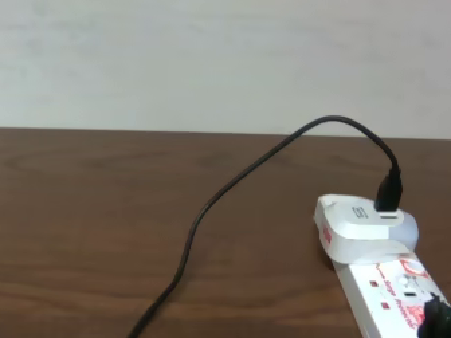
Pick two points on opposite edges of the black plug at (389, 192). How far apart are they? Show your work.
Physical span: about 3.4 cm
Edge pixels: (384, 211), (396, 169)
Span in pixels = sqrt((396 - 384)^2 + (211 - 169)^2) = 44 px
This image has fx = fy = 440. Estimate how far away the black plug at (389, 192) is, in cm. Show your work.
Distance from the camera = focal length * physical span / span in pixels = 440 * 3.4 / 44 = 34.0 cm
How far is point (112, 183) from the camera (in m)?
0.49
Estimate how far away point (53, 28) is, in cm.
54.8
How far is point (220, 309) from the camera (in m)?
0.33
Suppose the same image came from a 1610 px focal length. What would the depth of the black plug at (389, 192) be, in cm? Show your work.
Distance from the camera = focal length * physical span / span in pixels = 1610 * 3.4 / 44 = 124.4 cm
